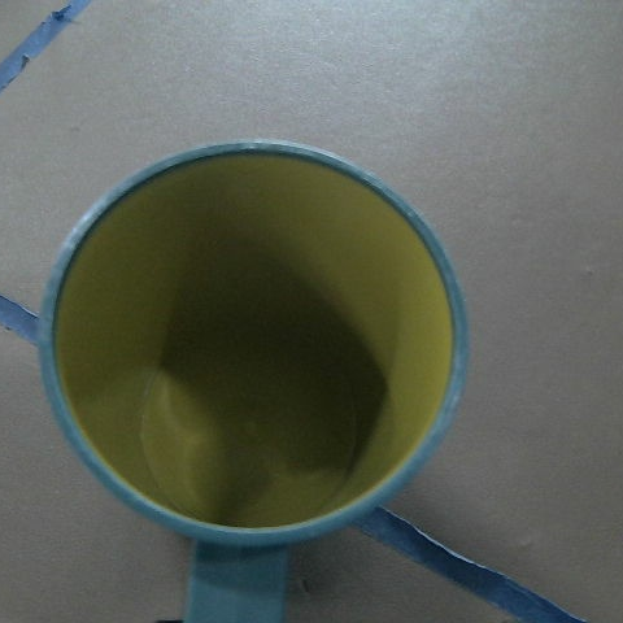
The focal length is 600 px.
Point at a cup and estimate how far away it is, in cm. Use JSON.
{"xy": [252, 338], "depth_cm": 20.6}
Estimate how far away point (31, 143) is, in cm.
24.1
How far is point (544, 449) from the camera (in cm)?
21.2
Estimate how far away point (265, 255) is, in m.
0.166
